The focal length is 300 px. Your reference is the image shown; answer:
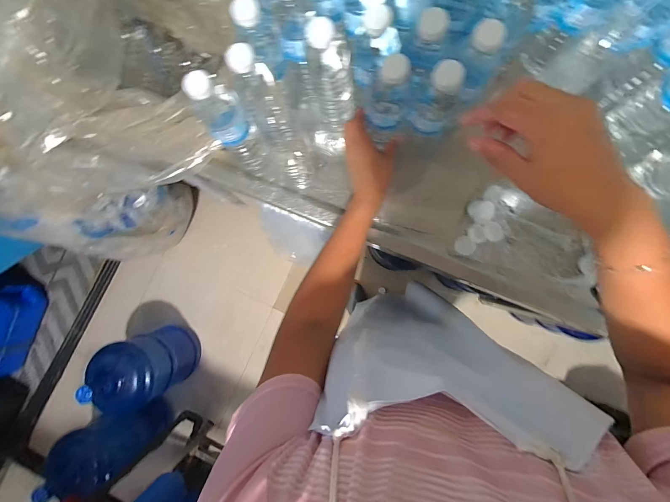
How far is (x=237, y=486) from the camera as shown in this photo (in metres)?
0.214

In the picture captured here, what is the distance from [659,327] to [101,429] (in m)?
1.431

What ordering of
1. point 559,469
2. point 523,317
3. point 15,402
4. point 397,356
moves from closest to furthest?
point 559,469, point 397,356, point 523,317, point 15,402

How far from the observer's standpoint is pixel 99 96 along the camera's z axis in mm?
525

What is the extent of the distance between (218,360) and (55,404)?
72.0 centimetres

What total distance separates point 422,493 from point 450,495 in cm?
1.8

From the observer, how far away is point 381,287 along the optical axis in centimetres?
138.3

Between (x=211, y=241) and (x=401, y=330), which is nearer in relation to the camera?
(x=401, y=330)

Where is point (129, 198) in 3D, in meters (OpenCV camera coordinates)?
(-0.696, -0.179, 1.028)

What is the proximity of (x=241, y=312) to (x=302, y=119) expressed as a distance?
1.448 meters

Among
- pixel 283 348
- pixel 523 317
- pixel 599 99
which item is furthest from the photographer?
pixel 523 317

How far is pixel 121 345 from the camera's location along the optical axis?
1066mm

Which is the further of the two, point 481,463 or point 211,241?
point 211,241

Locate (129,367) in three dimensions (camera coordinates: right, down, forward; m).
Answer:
(-0.708, 0.403, 1.046)

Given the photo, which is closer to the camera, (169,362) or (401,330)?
(401,330)

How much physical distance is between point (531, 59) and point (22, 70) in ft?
2.704

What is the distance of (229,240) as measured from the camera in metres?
1.695

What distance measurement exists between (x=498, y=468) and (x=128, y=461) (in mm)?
1467

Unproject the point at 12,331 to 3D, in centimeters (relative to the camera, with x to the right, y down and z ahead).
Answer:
(-155.2, 38.8, 145.8)

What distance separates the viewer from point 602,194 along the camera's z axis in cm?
22.6

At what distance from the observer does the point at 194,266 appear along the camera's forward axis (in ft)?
5.529

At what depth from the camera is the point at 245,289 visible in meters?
1.789

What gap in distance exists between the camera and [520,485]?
0.194 metres
